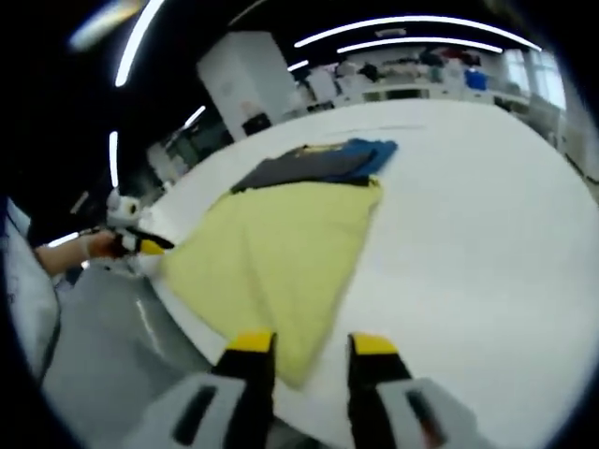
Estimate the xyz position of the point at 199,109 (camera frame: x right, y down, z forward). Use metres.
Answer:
(-2.929, -3.545, 3.808)

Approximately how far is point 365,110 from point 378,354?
35.27 inches

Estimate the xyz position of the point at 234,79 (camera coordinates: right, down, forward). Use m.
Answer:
(-1.094, -2.385, 2.012)

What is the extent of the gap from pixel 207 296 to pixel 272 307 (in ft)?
0.339

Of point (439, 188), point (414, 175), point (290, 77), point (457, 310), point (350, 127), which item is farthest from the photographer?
point (290, 77)

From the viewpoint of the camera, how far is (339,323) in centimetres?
13.7

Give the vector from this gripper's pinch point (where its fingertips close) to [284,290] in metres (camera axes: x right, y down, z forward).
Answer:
(-0.032, -0.011, 0.045)

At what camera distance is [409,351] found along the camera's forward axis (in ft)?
0.336

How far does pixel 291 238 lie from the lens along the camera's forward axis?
0.224 meters

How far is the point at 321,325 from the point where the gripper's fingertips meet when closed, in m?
0.013

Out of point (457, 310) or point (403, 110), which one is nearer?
point (457, 310)

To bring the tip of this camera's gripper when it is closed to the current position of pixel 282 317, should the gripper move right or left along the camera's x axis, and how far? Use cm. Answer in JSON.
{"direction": "left", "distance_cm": 3.3}

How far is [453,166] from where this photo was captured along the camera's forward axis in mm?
222

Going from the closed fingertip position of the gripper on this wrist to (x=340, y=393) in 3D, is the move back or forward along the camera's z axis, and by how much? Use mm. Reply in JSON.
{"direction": "back", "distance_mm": 29}

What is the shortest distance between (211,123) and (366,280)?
18.671 ft

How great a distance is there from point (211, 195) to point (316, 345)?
523 millimetres

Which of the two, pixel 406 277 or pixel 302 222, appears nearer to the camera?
pixel 406 277

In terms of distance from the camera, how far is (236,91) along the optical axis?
2152 millimetres

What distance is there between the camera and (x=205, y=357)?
0.151m

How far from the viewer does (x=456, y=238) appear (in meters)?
0.146

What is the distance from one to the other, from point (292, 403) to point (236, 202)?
0.361 meters

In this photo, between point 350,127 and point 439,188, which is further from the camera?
point 350,127

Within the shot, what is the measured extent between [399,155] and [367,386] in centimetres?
33.8

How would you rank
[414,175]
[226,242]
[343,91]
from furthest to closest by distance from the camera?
[343,91] > [226,242] > [414,175]

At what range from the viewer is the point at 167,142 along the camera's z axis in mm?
4241

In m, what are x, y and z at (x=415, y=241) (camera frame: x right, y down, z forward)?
(0.099, 0.001, 0.163)

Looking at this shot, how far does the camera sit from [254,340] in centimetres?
9.6
